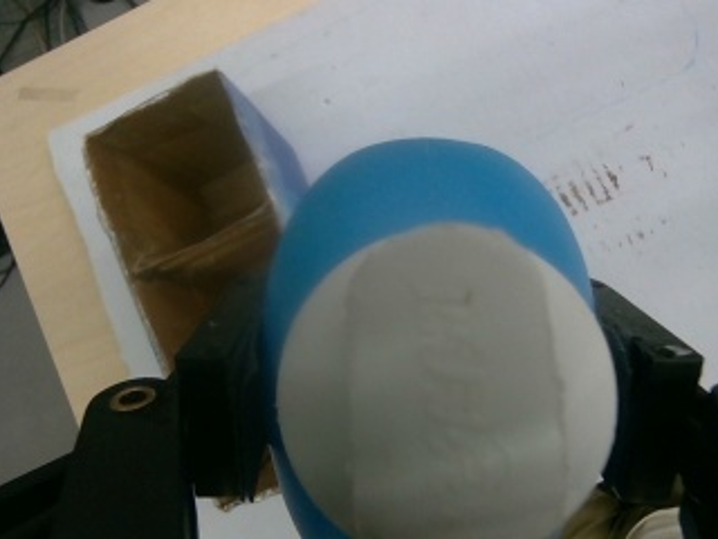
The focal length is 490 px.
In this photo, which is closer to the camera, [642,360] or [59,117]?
[642,360]

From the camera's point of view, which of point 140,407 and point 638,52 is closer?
point 140,407

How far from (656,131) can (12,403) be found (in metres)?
1.47

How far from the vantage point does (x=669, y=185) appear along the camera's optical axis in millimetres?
420

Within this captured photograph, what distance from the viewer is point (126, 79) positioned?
19.44 inches

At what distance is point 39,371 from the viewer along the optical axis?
1226 mm

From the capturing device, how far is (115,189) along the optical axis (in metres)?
0.32

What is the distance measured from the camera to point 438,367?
6.1cm

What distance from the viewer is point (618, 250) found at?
1.389ft

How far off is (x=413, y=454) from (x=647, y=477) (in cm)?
4.5

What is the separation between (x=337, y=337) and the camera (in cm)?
6.4

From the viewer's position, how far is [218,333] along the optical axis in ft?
0.26

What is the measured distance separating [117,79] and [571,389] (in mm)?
552

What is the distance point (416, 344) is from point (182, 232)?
0.36 metres

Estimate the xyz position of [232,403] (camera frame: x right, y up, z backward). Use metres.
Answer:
(-0.019, -0.020, -0.074)

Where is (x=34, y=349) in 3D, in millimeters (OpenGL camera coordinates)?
(-815, -200, -1228)

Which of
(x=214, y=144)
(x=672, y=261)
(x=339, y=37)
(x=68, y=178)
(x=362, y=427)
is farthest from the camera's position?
(x=68, y=178)

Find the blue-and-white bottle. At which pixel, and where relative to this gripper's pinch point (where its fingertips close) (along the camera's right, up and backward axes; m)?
[440, 337], offset (-0.001, -0.001, 0.051)
